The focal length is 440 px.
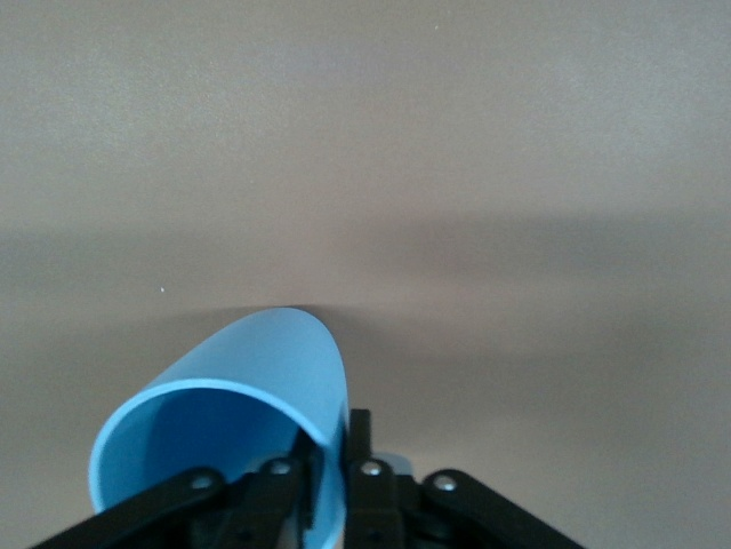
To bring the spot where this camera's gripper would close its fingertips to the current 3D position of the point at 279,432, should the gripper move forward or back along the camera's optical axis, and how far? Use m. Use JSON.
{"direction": "forward", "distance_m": 0.056}

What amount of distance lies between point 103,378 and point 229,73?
173mm

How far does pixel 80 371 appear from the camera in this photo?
238 millimetres

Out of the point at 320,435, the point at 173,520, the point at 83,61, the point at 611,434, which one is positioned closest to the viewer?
the point at 173,520

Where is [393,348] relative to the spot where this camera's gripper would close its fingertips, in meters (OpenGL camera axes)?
(0.024, 0.021, -0.072)

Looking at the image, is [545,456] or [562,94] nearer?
[562,94]

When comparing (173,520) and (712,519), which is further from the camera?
(712,519)

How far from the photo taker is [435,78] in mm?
202

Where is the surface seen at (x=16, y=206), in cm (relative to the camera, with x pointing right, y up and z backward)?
(-17.3, 3.4, -21.5)

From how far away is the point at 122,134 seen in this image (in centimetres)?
20.7

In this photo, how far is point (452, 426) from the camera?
248 mm

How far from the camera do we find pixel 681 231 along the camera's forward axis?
221mm

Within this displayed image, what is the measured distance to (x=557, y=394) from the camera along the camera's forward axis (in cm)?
24.4

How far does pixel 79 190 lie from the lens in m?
0.214

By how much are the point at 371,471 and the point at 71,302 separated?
0.195 m

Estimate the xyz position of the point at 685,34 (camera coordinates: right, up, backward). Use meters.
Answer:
(0.144, 0.109, -0.198)

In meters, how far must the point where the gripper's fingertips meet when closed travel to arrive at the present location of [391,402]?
0.084

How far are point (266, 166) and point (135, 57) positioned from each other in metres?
0.075

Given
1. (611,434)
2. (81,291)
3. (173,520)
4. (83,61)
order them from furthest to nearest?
(611,434), (81,291), (83,61), (173,520)

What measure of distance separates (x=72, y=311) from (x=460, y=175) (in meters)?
0.211

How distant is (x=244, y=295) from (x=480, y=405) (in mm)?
141

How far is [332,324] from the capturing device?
232 millimetres

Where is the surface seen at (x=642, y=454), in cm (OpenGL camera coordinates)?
(15.9, -10.3, -25.4)

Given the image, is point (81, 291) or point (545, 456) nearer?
point (81, 291)

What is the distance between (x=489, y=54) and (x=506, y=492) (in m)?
0.238

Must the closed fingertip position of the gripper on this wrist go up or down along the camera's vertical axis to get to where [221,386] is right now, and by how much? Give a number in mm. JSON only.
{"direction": "up", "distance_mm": 28}

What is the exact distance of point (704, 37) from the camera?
7.83 inches
